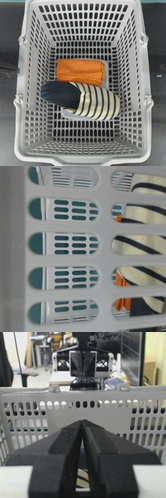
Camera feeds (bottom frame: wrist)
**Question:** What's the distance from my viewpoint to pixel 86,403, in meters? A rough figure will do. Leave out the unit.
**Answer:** 0.41

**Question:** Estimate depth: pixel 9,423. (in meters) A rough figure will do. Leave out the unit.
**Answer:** 0.43

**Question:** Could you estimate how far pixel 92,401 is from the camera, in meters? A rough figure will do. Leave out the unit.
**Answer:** 0.42

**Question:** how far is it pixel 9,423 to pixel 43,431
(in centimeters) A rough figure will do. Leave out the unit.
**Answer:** 7

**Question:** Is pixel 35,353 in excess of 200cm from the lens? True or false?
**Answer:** true

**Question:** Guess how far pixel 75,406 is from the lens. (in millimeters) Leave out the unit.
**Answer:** 432

